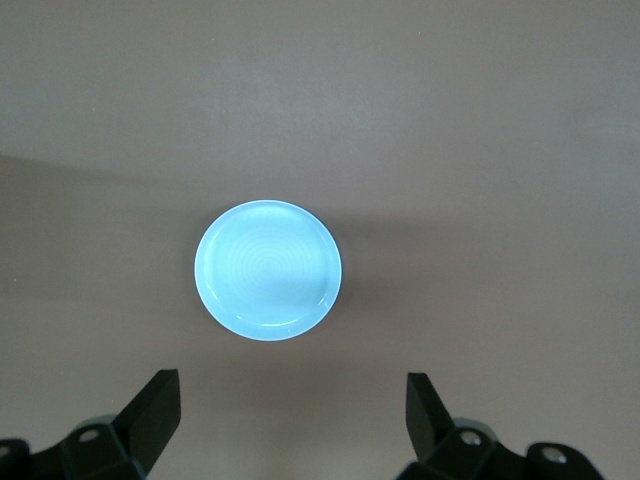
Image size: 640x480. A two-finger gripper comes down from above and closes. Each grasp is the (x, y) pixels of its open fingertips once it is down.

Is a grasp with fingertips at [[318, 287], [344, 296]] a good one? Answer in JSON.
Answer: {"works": true}

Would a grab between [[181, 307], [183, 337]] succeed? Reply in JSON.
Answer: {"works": false, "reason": "misses"}

